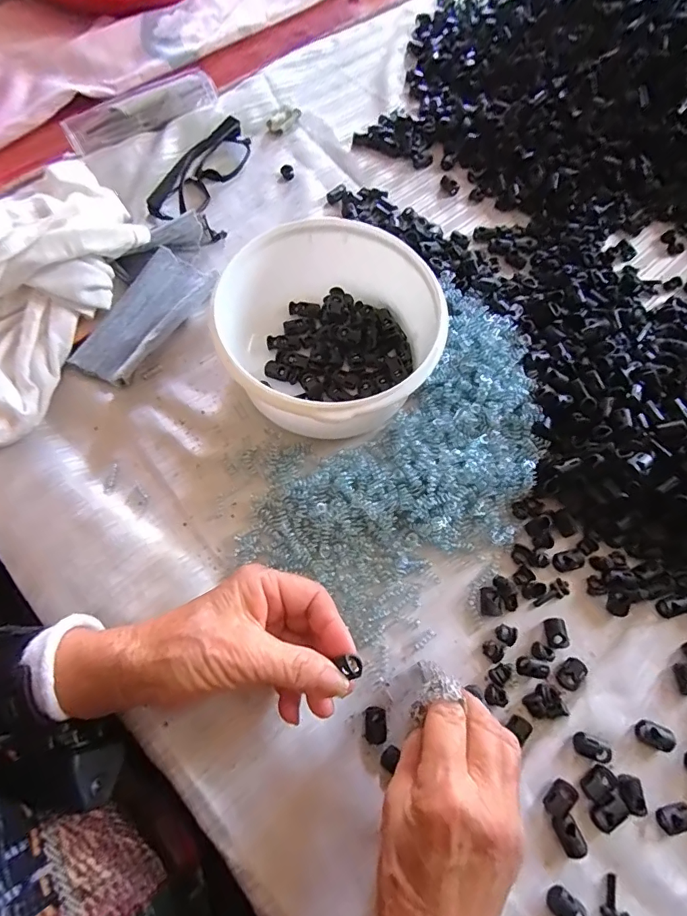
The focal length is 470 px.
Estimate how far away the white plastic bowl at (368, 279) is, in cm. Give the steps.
Edge pixels: (212, 325), (449, 325)
True span ≈ 17.9 cm
Span in the image = 449 − 212 = 237 px
Distance from the camera = focal length × true span / span in the image = 470 × 17.9 / 237 = 35.5 cm
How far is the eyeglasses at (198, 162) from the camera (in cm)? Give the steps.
Edge pixels: (240, 124), (152, 217)
True span ≈ 12.5 cm
Span in the image = √((240 − 152)² + (217 − 124)²) = 128 px
Distance from the camera = focal length × true span / span in the image = 470 × 12.5 / 128 = 45.9 cm
